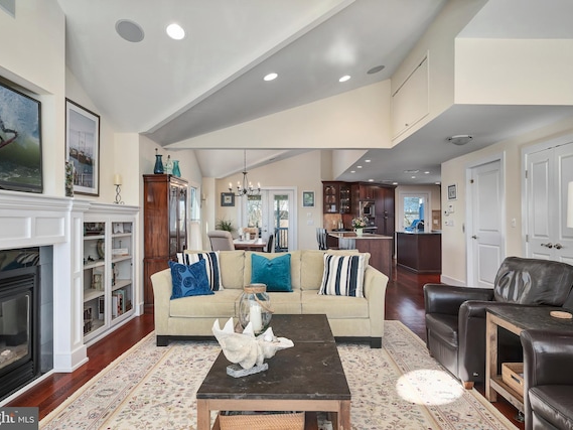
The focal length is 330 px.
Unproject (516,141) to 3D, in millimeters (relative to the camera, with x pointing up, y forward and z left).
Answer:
(931, 4198, -2911)

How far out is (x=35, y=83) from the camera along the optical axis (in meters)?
2.49

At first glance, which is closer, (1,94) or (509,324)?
(509,324)

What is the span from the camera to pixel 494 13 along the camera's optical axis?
2.62m

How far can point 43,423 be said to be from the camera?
1.97 metres

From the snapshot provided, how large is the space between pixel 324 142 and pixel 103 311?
376cm

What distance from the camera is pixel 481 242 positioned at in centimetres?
501

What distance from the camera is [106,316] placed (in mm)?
3611

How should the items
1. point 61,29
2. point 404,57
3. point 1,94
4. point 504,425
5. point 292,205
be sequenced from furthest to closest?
1. point 292,205
2. point 404,57
3. point 61,29
4. point 1,94
5. point 504,425

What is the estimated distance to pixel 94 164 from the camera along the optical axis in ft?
12.6

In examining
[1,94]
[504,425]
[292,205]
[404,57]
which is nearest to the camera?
[504,425]

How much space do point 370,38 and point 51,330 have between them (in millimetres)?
4032

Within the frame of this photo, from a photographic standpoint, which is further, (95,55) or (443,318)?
(95,55)

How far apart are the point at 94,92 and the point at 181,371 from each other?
3.04 metres

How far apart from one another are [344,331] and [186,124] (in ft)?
11.1

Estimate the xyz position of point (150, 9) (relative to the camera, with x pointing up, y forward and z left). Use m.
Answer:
(1.71, 2.81, 1.13)

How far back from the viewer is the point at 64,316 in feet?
8.95

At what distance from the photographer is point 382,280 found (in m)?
3.10

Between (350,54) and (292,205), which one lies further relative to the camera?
(292,205)

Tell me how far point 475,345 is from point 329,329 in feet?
3.36

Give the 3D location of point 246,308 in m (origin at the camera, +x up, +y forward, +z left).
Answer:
(-0.56, 2.02, 0.24)

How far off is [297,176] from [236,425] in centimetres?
844

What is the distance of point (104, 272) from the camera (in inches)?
144
